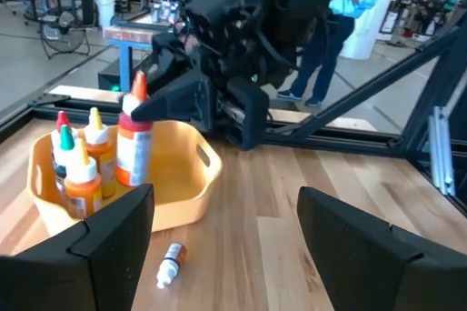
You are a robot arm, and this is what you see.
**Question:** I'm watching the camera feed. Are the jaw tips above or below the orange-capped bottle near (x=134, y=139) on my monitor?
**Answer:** Below.

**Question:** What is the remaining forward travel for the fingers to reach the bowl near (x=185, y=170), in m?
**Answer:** 0.314 metres.

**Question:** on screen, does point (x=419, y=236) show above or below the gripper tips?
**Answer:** Below.

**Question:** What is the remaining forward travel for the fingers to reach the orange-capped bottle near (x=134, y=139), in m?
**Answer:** 0.190 metres.

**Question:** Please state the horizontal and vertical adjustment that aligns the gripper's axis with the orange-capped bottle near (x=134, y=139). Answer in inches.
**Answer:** 3.3 inches to the left and 1.5 inches down.

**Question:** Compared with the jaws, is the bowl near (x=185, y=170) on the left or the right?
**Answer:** Left.

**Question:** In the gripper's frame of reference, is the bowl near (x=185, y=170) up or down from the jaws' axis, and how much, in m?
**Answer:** 0.127 metres down.

